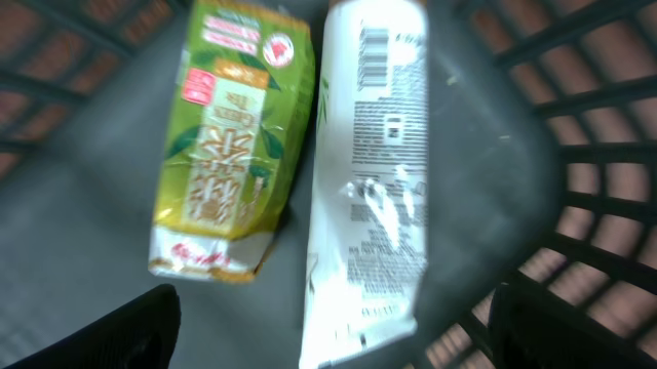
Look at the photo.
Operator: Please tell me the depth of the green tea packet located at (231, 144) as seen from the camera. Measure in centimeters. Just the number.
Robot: 15.4
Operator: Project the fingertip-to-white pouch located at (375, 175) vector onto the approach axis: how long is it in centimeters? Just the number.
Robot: 7.6
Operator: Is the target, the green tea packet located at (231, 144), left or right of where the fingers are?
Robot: left
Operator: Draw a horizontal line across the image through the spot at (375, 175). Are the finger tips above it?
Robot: no
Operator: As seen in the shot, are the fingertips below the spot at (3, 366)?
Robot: no
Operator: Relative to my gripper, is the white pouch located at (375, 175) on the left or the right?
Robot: right
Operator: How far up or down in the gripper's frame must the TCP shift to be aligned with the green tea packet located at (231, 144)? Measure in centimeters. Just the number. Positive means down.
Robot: -2.2
